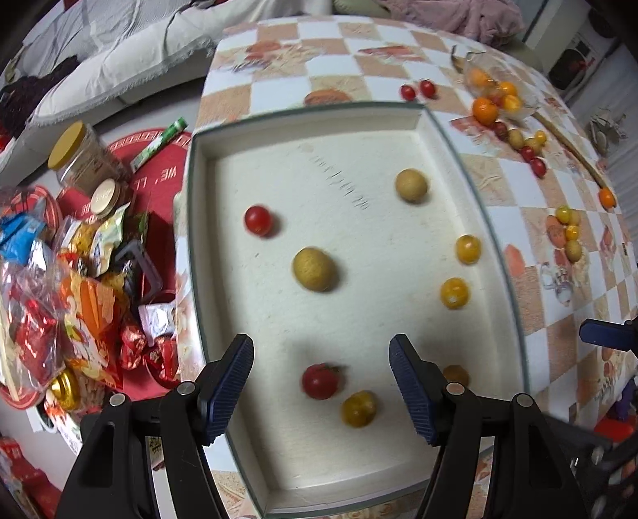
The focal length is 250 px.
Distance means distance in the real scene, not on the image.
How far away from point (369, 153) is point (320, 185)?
5.6 cm

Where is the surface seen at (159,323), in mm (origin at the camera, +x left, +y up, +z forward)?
(218, -84, 288)

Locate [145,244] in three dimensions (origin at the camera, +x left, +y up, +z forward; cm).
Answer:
(25.2, 2.6, 30.6)

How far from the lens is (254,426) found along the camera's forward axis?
0.468 ft

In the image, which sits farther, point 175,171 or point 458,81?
point 175,171

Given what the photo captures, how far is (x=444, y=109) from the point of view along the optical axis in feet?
0.777

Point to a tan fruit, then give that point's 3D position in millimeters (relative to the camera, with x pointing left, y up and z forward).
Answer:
[313,268], at (3, -5, 149)

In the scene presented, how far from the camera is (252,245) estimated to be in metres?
0.178

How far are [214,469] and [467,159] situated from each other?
36.4 centimetres

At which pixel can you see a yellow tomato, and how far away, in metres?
(358, 407), 0.132 metres

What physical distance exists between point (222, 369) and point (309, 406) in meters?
0.093

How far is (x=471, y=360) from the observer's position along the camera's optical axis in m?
0.159

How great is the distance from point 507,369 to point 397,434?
0.336 ft

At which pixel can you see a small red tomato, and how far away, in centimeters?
[258, 220], 16.4 centimeters

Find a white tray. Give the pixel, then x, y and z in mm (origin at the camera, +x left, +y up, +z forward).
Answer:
(204, 221), at (86, 29, 175)

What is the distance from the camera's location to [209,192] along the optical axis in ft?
0.626

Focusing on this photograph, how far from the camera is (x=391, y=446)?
0.140 meters

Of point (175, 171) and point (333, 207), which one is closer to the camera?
point (333, 207)

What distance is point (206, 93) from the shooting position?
236 millimetres

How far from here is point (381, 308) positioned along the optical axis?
16.8cm

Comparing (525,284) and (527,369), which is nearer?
(527,369)
